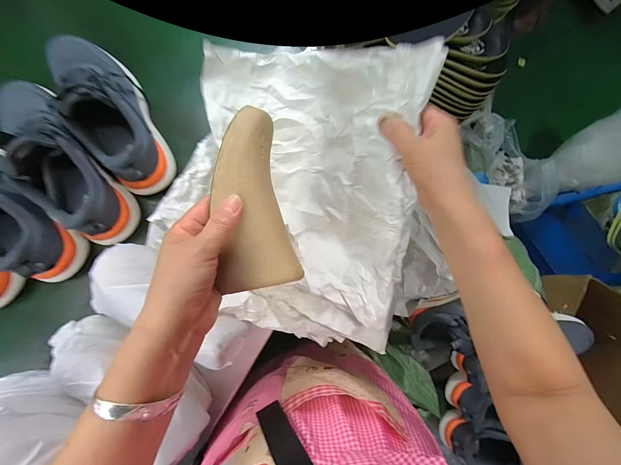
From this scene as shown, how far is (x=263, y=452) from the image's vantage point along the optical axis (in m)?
0.310

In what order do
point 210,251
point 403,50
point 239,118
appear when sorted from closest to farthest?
point 210,251 → point 239,118 → point 403,50

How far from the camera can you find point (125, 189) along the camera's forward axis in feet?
1.593

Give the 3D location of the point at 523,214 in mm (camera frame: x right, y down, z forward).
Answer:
(805, -68, 1065)

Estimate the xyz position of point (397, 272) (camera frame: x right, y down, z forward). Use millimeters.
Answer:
(144, 66, 465)

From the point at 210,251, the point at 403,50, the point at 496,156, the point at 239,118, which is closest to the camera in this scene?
the point at 210,251

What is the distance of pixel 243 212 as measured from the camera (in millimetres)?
255

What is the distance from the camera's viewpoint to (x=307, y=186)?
43.9cm

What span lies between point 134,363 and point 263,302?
0.743 ft

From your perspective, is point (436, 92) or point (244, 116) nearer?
point (244, 116)

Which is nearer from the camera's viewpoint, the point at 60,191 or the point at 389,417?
the point at 389,417

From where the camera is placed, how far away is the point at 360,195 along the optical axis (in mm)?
362

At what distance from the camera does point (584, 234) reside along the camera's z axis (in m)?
1.144

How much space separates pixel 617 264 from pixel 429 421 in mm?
986

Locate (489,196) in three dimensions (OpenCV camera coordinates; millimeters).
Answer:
(535, -106, 839)

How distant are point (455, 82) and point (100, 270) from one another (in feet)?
1.960

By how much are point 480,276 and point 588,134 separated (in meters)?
1.356

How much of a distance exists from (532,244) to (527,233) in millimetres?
45

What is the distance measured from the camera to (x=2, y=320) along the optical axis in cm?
46.2

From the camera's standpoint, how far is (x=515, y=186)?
1.093m

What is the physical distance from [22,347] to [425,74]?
28.58 inches

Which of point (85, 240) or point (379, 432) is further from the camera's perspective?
point (85, 240)

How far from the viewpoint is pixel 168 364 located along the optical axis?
0.673 feet
